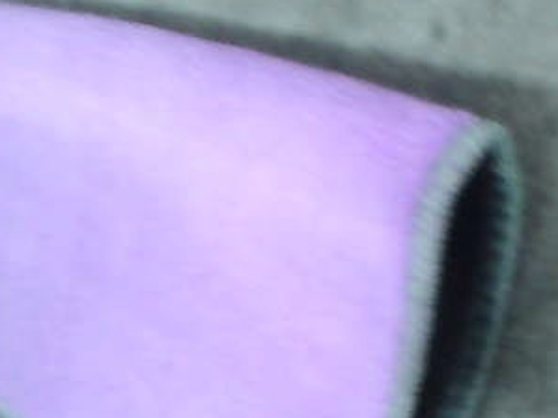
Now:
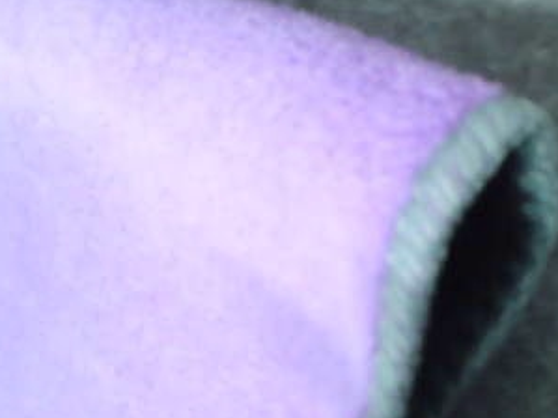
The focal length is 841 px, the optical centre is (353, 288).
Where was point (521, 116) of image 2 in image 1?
[492, 132]
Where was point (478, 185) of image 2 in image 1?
[470, 173]
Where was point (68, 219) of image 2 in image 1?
[131, 223]
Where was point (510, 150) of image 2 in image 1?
[487, 151]
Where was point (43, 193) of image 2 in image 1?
[111, 204]
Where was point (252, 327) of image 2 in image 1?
[289, 290]
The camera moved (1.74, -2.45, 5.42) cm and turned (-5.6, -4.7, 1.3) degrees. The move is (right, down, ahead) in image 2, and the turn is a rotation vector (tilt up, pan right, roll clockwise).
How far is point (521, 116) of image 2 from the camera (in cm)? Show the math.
In image 1: (492, 132)
Lens distortion: small
Corrected for the turn = (492, 132) rotated by (5.6, 4.7, -1.3) degrees = (564, 37)
Shift in y = 37 - 116 = -79 px
Pixels from centre = 37 - 288 = -251 px
Depth = (focal length * move down - pixels from centre * move ahead) / shift = (841 * (-2.45) - (-251) * 5.42) / (-79) = (-2060.45 - (-1360.42)) / (-79) = -700.03 / (-79) = 8.9 cm
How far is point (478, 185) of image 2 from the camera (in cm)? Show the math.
In image 1: (470, 173)
Lens distortion: small
Corrected for the turn = (470, 173) rotated by (5.6, 4.7, -1.3) degrees = (541, 82)
Shift in y = 82 - 185 = -103 px
Pixels from centre = 82 - 288 = -206 px
Depth = (focal length * move down - pixels from centre * move ahead) / shift = (841 * (-2.45) - (-206) * 5.42) / (-103) = (-2060.45 - (-1116.52)) / (-103) = -943.93 / (-103) = 9.2 cm
